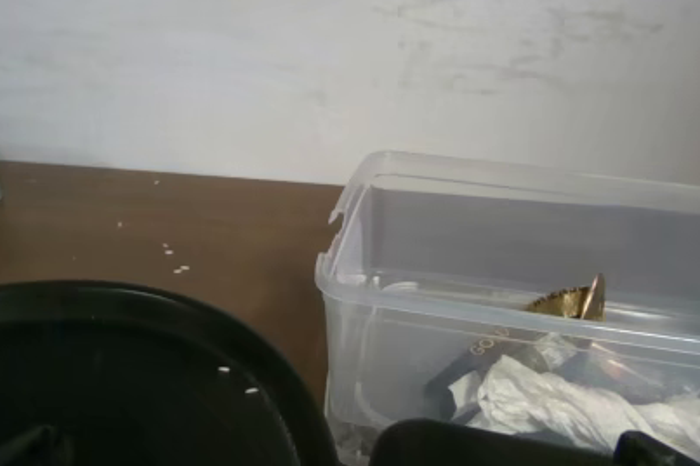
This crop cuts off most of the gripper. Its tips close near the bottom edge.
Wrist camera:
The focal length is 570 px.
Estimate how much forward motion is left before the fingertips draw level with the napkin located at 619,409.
0.148 m.

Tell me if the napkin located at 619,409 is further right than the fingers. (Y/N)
Y.

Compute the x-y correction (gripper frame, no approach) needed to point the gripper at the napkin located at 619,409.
0.138 m to the right; 0.114 m down.

